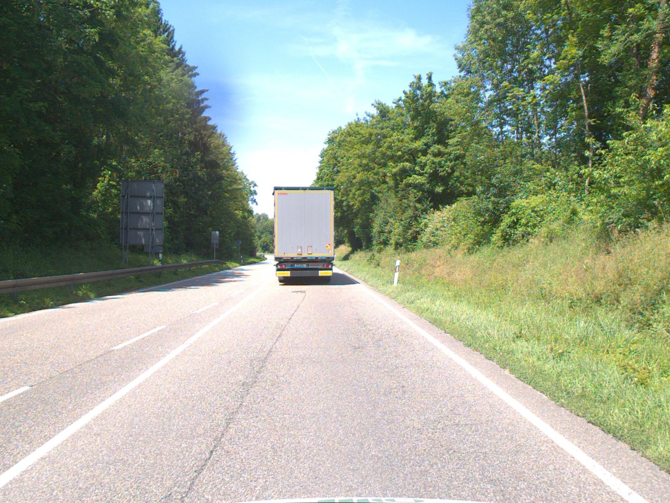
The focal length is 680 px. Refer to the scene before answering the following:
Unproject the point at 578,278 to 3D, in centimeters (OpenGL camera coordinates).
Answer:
(527, -56, -1465)

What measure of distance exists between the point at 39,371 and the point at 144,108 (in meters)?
30.5

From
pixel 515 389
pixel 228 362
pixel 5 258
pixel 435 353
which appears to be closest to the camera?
pixel 515 389

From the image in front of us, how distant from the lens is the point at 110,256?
36.9 meters

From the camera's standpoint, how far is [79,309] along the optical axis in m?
17.9

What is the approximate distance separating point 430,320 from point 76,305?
10670 mm

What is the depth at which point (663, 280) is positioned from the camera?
36.2ft

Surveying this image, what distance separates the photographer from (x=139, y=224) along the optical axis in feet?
119

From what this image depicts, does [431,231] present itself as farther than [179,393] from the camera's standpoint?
Yes

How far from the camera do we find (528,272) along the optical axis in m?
18.2

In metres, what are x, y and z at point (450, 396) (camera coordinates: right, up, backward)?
(1.24, -1.47, -7.21)

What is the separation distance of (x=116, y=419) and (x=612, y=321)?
28.1 ft

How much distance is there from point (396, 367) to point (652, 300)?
4.97m

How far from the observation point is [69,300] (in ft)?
68.1

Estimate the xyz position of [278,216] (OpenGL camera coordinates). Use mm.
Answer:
(-2318, 1348, -27566)

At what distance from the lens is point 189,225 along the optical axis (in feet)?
218

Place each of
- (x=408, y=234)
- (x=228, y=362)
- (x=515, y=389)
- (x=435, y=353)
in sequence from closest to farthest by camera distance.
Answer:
(x=515, y=389) < (x=228, y=362) < (x=435, y=353) < (x=408, y=234)

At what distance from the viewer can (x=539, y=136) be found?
111 ft

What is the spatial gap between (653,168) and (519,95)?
15284mm

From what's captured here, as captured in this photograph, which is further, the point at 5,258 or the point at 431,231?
the point at 431,231

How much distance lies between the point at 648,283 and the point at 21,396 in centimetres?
987

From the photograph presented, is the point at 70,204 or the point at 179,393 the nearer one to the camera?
the point at 179,393

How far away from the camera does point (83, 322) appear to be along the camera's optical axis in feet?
47.4
